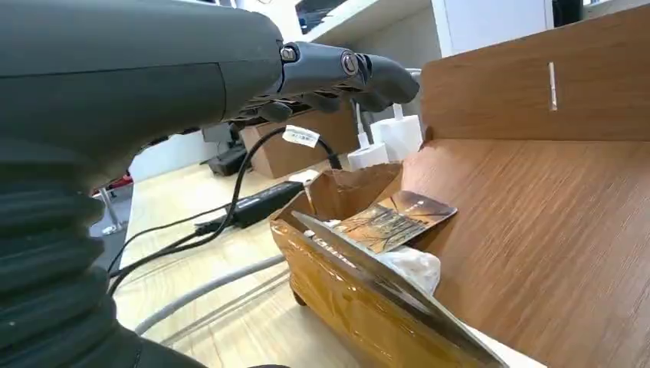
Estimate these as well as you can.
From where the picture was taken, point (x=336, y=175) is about 23 centimeters away.
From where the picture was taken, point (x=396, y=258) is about 16 centimeters away.
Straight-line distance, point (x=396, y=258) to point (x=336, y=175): 9 centimeters.
